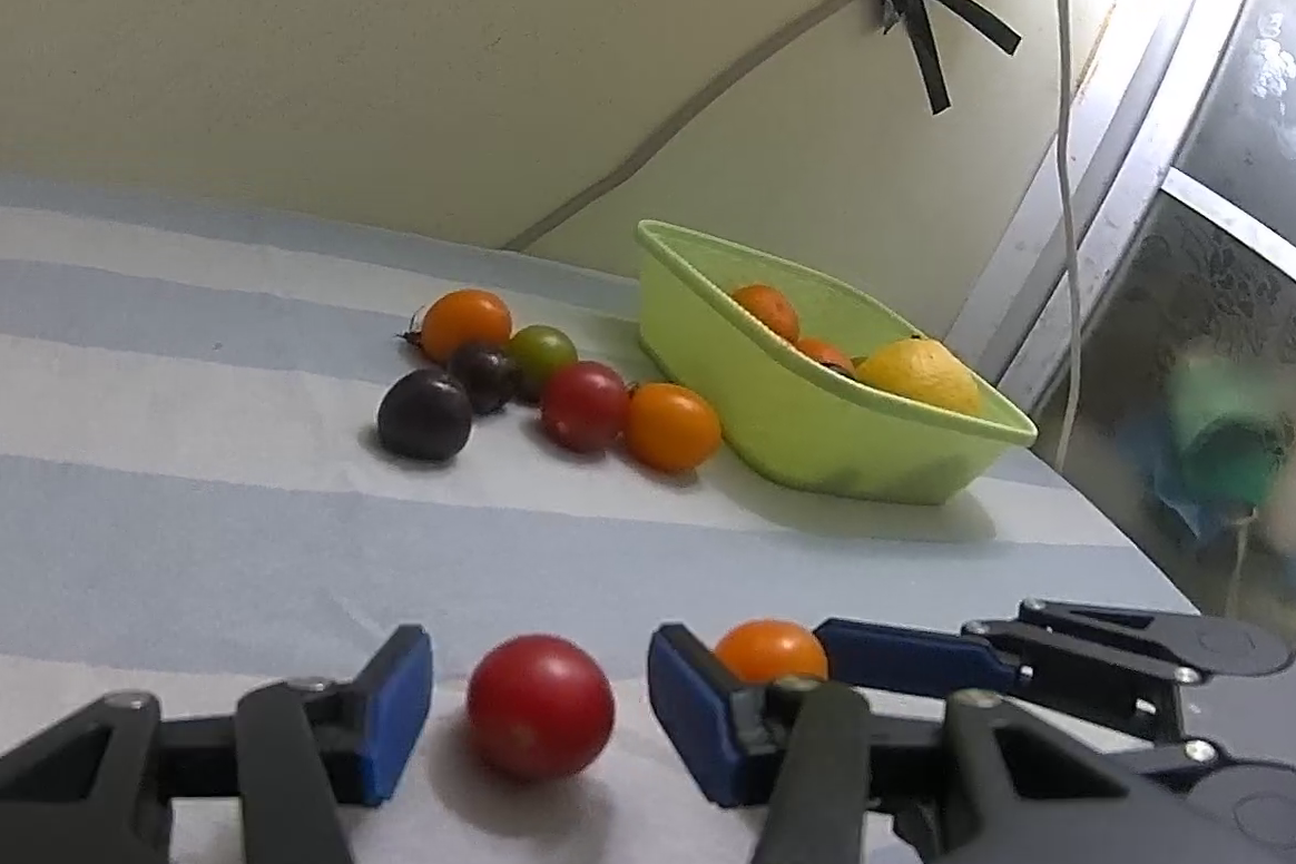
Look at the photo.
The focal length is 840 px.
In the robot's view, is the red tomato near (x=534, y=699) narrower than 4 centimetres? Answer: yes
Down or up: in the picture, where is the red tomato near (x=534, y=699) compared with the green basket near (x=801, y=423)? Answer: down
On the screen, to get to the red tomato near (x=534, y=699), which vertical direction does the lemon need to take? Answer: down
When the green basket near (x=801, y=423) is moved to the red tomato near (x=534, y=699), does it go right or left in the photo? Answer: left
If the lemon stays put, which way does the red tomato near (x=534, y=699) go to reach it, right or left? Answer: right
Relative to where the red tomato near (x=534, y=699) is, is the green basket near (x=801, y=423) closer to the lens or farther from it? Answer: farther
Would carrying the red tomato near (x=534, y=699) to the lemon move it farther from the camera or closer to the camera? Answer: farther
